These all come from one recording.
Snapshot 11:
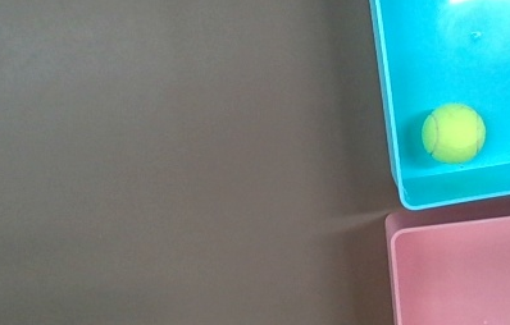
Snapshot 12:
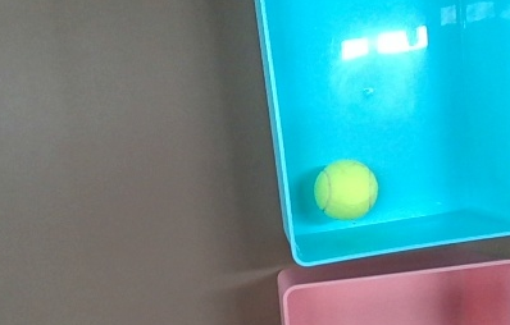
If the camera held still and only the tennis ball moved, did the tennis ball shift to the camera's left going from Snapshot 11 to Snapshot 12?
Yes.
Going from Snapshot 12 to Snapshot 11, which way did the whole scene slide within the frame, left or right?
Right.
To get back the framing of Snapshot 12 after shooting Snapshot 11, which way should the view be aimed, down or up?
Up.
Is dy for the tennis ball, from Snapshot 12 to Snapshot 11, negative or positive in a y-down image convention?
Negative.
